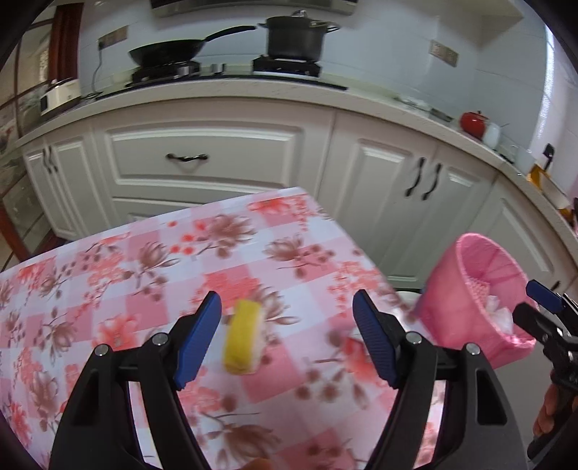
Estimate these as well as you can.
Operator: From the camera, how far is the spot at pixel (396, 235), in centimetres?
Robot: Roughly 70.0 cm.
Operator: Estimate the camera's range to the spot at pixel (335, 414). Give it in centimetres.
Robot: Roughly 16.5 cm.
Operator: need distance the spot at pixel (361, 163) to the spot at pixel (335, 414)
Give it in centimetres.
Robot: Roughly 53.9 cm.
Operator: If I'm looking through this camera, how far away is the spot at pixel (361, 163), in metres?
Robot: Roughly 0.535 m.
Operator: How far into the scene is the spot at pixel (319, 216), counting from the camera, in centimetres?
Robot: Roughly 38.8 cm.
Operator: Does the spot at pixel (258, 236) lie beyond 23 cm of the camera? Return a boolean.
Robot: True
